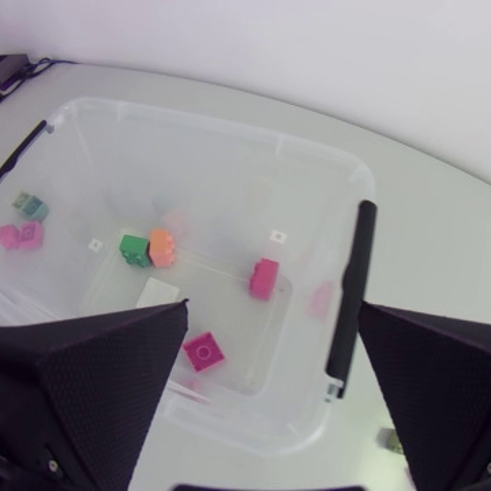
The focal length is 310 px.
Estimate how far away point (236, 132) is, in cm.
21.7
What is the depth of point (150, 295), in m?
0.32
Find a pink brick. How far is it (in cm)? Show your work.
Position in the image: (263, 280)
Edges: (257, 298), (270, 259)
Size in the image = √((270 - 257)² + (298 - 259)²) = 41 px
Real size ≈ 4.3 cm
Depth = focal length × real size / size in the image = 310 × 4.3 / 41 = 32.5 cm
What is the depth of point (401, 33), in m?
0.36
